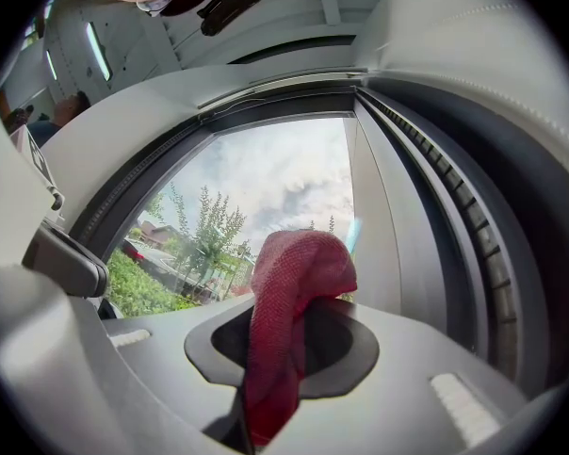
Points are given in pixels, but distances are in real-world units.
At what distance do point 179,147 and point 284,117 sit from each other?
44.0 cm

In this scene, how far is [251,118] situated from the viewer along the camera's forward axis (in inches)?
19.84

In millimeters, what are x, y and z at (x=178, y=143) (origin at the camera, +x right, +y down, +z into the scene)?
(-429, -336, 450)

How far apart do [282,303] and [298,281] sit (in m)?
0.013

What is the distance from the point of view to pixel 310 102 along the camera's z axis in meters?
0.402

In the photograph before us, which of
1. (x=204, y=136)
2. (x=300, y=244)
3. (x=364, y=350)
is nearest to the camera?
(x=364, y=350)

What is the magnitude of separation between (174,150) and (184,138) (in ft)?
0.241

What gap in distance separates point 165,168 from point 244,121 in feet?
1.228

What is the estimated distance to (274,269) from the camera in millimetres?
65

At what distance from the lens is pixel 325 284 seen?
7.5 centimetres

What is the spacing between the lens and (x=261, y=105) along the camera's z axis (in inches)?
17.18

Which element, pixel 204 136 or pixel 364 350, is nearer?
pixel 364 350

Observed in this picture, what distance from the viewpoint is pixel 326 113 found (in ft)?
1.427

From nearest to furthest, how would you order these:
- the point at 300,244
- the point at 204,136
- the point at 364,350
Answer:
1. the point at 364,350
2. the point at 300,244
3. the point at 204,136

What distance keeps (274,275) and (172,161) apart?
2.107 feet

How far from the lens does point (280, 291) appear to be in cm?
6.3

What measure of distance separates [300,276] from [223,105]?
731 millimetres

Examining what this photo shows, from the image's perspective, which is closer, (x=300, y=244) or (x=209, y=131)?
(x=300, y=244)

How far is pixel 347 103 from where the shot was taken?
1.214 feet

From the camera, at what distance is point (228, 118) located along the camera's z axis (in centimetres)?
50.4

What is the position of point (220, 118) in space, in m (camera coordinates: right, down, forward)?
(-0.281, -0.476, 0.503)

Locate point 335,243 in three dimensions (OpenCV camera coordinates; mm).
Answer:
(27, 8, 72)
